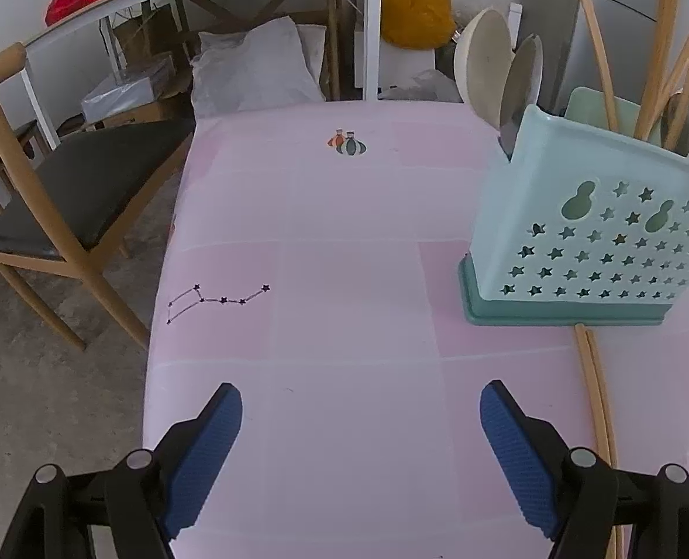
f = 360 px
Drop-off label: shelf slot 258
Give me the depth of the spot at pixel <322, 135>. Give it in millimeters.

I'd say 372 millimeters.

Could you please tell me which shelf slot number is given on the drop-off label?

Slot 258

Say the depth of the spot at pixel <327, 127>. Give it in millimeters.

Approximately 386 millimeters.

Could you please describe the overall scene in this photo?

A gripper with blue pads reaches over a table covered in a pale pink cloth with small printed designs. A light green perforated holder with utensils stands on the right, and a pair of wooden sticks lies near it. A wooden chair with a dark seat is on the left, with assorted items in the background.

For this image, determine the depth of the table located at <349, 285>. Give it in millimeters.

240 millimeters.

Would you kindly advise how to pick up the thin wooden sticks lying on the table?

Grip both together gently across their middle.

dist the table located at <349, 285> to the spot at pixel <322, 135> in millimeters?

It comes to 211 millimeters.

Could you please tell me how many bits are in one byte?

Eight bits

